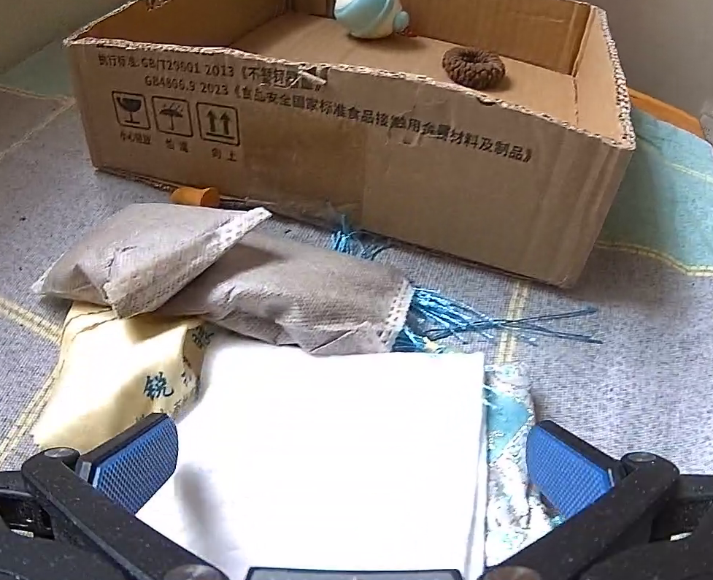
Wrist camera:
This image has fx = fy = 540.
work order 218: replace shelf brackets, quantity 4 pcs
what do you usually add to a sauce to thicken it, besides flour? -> cornstarch
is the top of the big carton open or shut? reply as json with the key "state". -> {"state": "open"}
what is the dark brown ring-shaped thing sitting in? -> the cardboard box
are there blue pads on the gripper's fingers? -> yes, there are
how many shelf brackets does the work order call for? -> 4 pcs
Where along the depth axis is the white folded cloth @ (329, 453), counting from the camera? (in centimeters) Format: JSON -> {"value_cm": 15.6}
